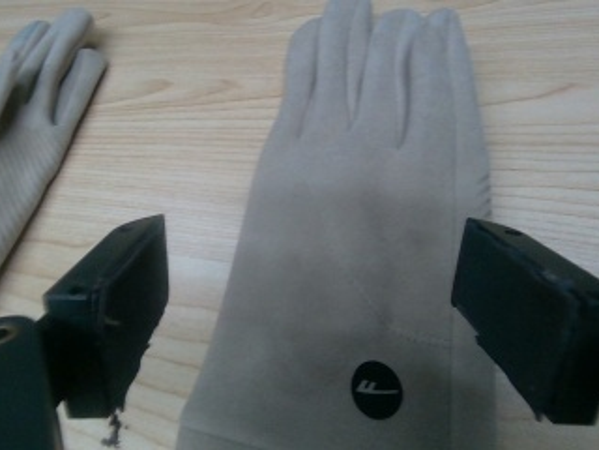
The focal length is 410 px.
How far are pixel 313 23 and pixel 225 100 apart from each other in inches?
2.46

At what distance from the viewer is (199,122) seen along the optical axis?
0.191m

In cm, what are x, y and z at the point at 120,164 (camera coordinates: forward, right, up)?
(18.6, -8.4, 2.9)

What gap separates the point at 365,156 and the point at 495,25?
94mm

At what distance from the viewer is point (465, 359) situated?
111 mm

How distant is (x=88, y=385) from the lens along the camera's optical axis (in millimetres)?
67

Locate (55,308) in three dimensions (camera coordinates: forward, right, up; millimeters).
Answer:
(63, -39, -13)

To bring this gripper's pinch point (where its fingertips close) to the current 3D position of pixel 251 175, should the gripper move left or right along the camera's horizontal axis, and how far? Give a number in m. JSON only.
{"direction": "left", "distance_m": 0.021}

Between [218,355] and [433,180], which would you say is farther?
[433,180]

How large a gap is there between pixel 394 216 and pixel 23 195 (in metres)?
0.163

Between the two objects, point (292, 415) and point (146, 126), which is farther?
point (146, 126)

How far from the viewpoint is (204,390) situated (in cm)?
13.1

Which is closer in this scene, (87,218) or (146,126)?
(87,218)

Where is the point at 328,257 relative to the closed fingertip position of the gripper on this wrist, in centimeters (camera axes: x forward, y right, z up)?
(3.5, 0.9, -0.5)

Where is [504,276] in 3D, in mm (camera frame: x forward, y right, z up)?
(80, 39, -10)

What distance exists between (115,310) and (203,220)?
9.6 centimetres

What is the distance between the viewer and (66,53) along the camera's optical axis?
0.206 m

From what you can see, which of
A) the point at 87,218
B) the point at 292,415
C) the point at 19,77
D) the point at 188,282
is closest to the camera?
the point at 292,415

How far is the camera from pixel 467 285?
0.092 m

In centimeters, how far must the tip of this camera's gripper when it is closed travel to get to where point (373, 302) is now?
4.0

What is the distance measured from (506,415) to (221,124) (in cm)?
15.4

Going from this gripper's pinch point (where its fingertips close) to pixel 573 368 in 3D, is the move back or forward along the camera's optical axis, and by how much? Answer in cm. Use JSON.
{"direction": "back", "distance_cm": 4.7}

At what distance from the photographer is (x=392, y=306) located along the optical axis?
135mm

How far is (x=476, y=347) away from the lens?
10.9cm

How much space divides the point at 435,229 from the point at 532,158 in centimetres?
4.7

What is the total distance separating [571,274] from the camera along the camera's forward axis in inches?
2.75

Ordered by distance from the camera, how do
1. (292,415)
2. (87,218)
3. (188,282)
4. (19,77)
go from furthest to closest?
(19,77) > (87,218) > (188,282) > (292,415)
